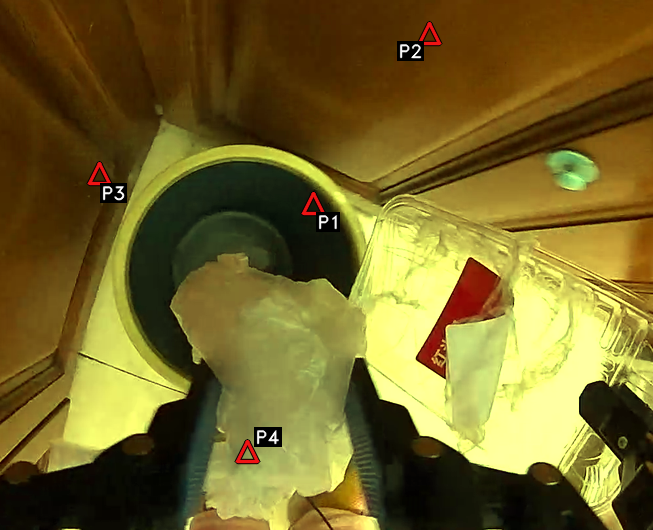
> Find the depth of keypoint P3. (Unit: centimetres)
That's 36.3 cm.
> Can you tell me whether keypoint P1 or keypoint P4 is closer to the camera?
Should be keypoint P4.
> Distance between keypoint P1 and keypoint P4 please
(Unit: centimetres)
Looks like 31.6 cm.
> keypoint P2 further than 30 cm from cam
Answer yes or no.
No
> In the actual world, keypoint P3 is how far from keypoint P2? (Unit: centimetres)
Roughly 34.0 cm.
